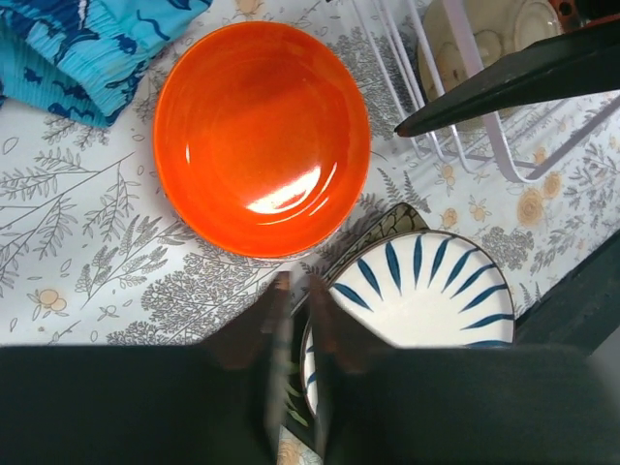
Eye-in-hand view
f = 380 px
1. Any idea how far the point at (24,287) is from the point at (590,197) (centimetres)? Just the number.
56.7
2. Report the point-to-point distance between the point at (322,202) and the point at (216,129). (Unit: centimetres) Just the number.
9.1
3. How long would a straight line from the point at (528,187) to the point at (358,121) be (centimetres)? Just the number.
24.5
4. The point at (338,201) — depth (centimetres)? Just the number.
28.3
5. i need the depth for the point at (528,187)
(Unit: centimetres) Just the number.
40.3
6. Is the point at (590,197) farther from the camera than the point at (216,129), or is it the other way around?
point at (590,197)
